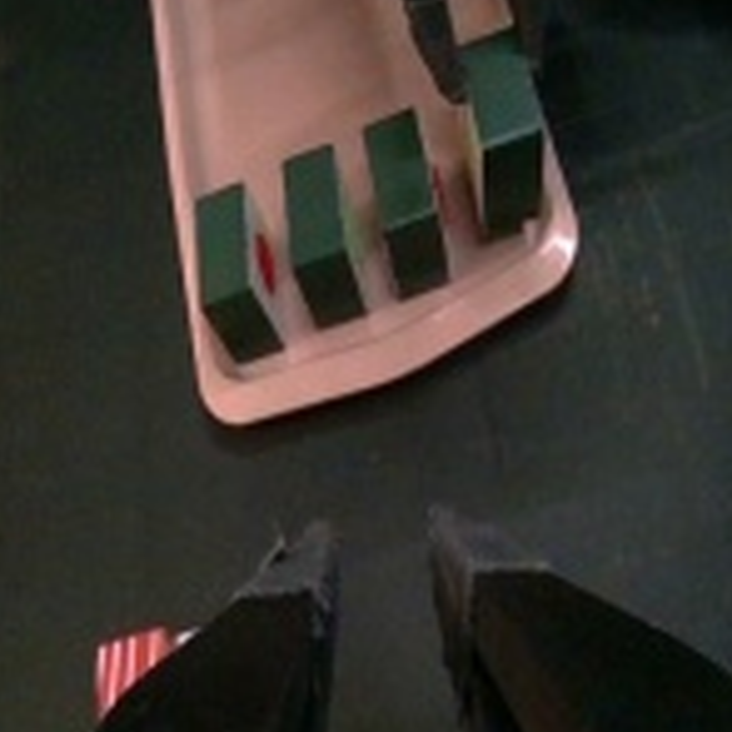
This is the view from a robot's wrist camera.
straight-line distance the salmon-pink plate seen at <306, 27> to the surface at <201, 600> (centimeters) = 19.8
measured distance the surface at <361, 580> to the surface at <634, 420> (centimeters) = 10.4
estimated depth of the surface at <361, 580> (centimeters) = 27.1
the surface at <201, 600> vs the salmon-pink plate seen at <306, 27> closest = surface at <201, 600>
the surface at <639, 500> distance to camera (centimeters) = 26.2
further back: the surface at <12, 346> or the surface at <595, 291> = surface at <12, 346>
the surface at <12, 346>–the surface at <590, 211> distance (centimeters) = 24.7
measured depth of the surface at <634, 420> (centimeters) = 27.2
